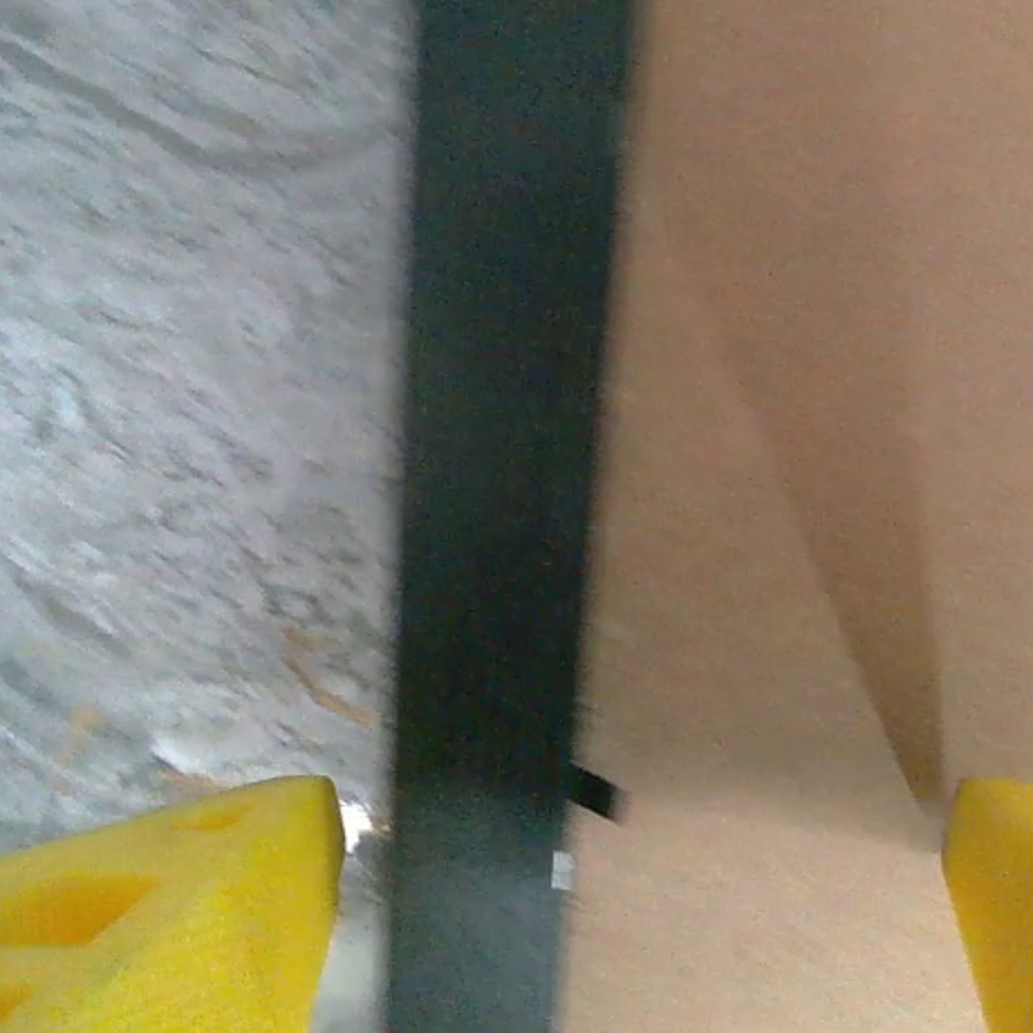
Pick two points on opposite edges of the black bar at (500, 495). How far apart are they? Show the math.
Real size ≈ 2.2 cm
Endpoints: (407, 492), (590, 498)
Size in pixels = sqrt((590 - 407)^2 + (498 - 492)^2) = 183 px
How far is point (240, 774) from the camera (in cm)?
11.1
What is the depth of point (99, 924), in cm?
7.2
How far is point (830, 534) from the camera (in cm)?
10.8
